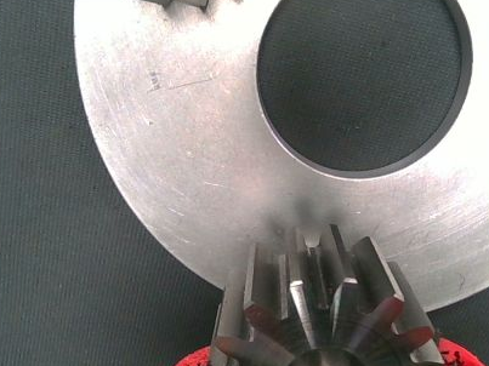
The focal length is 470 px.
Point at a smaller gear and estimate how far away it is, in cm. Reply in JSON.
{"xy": [323, 350], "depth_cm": 8.1}
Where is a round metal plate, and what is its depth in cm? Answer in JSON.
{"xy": [465, 210], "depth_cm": 12.1}
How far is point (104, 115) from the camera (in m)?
0.113
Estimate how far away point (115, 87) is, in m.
0.110
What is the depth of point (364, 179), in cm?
11.9
